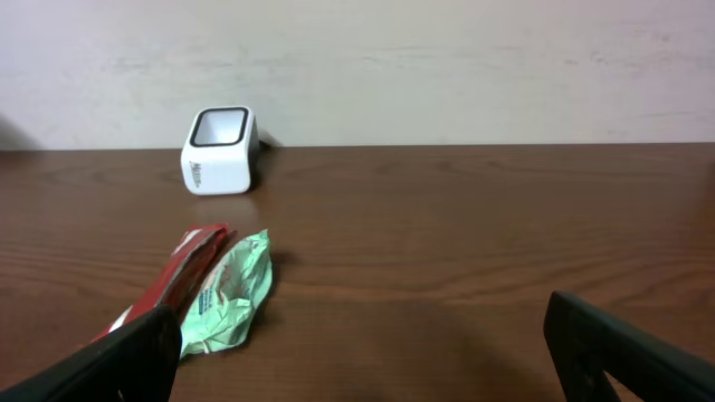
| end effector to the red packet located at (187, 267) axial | 20 cm. |
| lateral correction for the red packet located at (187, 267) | Left. |
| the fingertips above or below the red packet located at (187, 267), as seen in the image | Below. |
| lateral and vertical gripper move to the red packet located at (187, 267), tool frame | Left 15 cm, then down 12 cm. |
